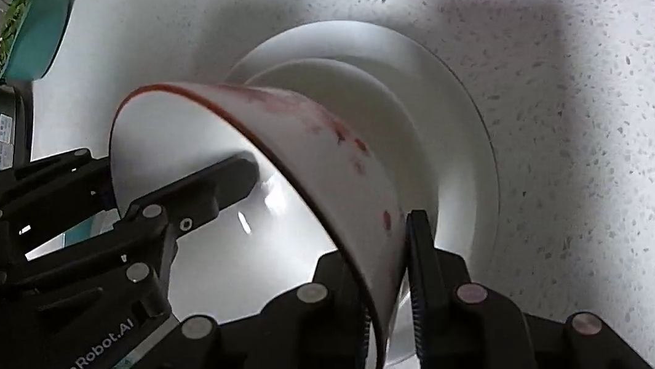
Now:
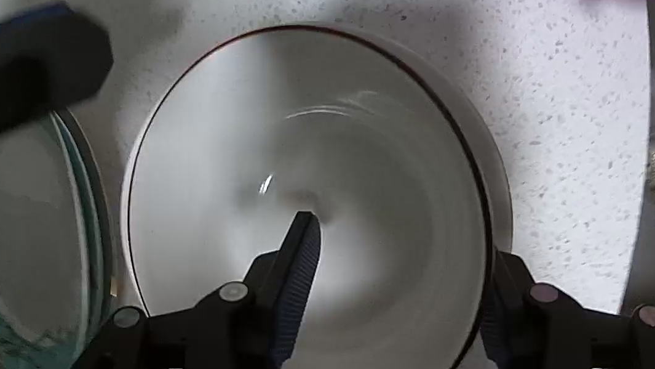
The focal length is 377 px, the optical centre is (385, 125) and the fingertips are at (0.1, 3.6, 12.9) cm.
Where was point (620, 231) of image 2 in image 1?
out of view
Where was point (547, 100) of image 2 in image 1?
[538, 20]
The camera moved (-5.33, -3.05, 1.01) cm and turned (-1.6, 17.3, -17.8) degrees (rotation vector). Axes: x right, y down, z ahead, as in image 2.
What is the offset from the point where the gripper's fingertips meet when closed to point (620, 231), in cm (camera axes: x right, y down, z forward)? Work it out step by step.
In image 1: out of view, so can't triangulate
Depth by eye ~ 18.8 cm
Right of the camera ~ 14.1 cm
Down from the camera ~ 6.4 cm
Offset = (right, down, depth) - fingertips = (14.1, 6.4, 18.8) - (0.1, 3.6, 12.9) = (14.0, 2.8, 5.9) cm
Would closing now pinch that exact spot? no
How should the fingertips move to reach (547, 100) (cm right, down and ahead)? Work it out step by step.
In image 1: (538, 20)
Lens distortion: noticeable, but triangulation still works here
Without the rotation = (538, 20) rotated by (1.6, -17.3, 17.8) degrees = (443, 49)
Parallax in x = 443 - 547 = -104 px
Pixels from centre = 443 - 385 = 58 px
Depth = (focal length * move right - pixels from centre * move ahead) / parallax = (377 * (-5.33) - 58 * 1.01) / (-104) = (-2009.41 - 58.58) / (-104) = -2067.99 / (-104) = 19.9 cm
Right of the camera ~ 9.2 cm
Down from the camera ~ -1.4 cm
Offset = (right, down, depth) - fingertips = (9.2, -1.4, 19.9) - (0.1, 3.6, 12.9) = (9.1, -5.0, 7.0) cm
Would closing now pinch that exact spot? no
